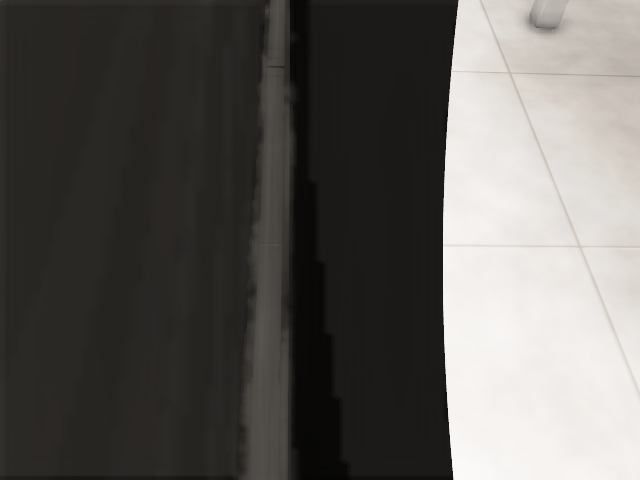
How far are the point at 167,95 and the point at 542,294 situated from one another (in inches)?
24.87

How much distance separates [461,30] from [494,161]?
37.2 centimetres

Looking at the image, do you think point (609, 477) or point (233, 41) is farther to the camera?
point (609, 477)

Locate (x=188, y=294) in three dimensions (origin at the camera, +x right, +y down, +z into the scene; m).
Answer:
(-0.061, 0.025, 0.269)

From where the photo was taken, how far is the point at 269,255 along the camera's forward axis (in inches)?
29.60

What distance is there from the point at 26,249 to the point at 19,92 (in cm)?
2.7

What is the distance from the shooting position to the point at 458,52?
42.40 inches

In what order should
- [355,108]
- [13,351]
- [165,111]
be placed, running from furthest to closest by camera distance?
[165,111] → [13,351] → [355,108]

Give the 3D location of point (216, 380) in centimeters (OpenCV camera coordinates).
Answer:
(-6.9, 9.3, 38.3)

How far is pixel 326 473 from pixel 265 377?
0.588m

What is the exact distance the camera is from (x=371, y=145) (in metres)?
0.036

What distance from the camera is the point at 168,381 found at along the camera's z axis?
0.735 ft

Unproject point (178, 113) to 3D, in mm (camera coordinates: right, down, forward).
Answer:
(-59, -52, 239)

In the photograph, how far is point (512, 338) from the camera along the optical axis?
69.2cm

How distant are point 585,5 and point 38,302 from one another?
1362mm

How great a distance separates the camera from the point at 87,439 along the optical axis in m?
0.132

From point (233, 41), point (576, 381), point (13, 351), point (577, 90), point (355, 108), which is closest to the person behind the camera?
point (355, 108)

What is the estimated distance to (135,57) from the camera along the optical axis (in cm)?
17.1

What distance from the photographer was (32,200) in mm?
102

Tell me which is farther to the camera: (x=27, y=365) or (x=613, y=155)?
(x=613, y=155)

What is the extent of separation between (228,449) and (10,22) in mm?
431

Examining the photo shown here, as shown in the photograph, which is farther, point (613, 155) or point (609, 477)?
point (613, 155)

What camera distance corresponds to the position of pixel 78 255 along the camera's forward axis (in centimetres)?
12.5
